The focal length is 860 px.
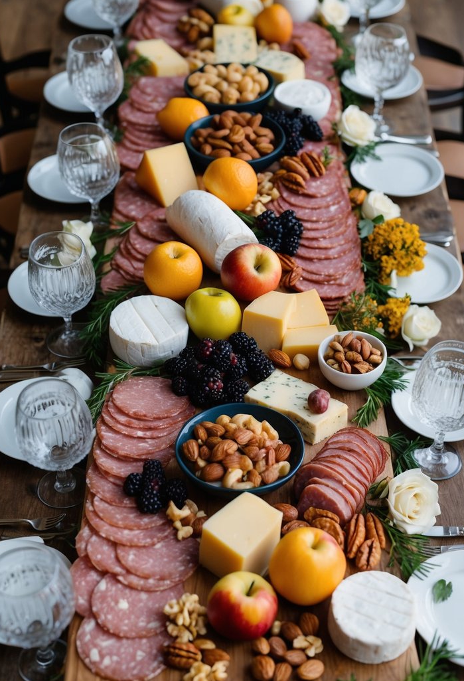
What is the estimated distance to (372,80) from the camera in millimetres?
2773

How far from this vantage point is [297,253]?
230cm

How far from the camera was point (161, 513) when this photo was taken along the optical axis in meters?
1.69

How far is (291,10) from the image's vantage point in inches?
128

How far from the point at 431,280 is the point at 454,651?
1.12m

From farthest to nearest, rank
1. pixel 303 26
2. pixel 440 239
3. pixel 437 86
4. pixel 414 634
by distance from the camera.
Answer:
pixel 437 86
pixel 303 26
pixel 440 239
pixel 414 634

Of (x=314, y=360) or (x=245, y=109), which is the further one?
(x=245, y=109)

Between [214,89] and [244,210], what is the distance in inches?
21.6

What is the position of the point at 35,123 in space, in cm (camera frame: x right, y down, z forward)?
(-82, -91, 357)

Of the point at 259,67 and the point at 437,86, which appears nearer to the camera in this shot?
the point at 259,67

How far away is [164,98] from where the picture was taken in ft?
9.32

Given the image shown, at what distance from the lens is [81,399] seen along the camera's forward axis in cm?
167

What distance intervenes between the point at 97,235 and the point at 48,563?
1238mm

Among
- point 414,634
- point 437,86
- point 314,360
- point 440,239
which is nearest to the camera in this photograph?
point 414,634

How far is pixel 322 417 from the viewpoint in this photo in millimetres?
1822

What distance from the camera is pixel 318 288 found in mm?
2220

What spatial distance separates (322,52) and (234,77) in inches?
22.9

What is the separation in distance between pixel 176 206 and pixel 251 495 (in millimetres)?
941

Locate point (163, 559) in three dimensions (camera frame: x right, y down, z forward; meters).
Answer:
(-0.13, 0.41, 1.62)

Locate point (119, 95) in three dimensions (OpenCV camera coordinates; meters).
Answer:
(-0.38, -0.82, 2.85)

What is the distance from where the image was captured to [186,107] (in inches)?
102

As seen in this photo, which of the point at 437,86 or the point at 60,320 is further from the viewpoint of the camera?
the point at 437,86

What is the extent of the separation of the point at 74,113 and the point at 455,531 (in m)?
2.03
